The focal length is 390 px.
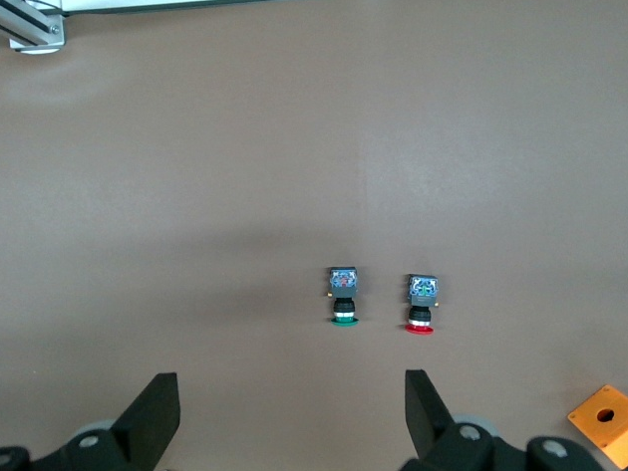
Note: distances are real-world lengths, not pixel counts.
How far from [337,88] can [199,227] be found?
0.273m

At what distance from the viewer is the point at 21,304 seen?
1.926ft

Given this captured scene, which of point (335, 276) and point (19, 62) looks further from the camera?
point (19, 62)

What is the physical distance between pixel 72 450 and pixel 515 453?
117 millimetres

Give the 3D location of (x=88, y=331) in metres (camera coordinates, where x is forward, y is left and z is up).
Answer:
(0.582, 0.342, -0.145)

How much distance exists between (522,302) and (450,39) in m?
0.368

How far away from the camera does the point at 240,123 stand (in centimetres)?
53.7

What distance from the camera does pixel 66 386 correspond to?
1.942 ft

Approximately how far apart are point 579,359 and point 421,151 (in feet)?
1.189

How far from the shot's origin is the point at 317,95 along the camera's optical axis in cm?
52.5

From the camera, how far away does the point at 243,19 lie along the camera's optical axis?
52.5 centimetres

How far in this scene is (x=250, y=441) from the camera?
574mm

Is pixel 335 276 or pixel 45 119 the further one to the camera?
pixel 45 119

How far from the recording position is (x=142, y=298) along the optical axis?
57.0 centimetres

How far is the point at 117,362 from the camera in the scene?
0.582m

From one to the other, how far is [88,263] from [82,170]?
137 mm

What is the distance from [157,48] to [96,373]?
490 mm

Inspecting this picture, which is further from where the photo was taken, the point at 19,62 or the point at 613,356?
the point at 19,62

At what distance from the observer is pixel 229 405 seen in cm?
57.2

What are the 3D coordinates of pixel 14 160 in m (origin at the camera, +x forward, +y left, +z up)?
(0.570, 0.443, 0.111)

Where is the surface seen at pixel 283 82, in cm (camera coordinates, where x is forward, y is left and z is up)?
(52.8, 4.1, 21.0)
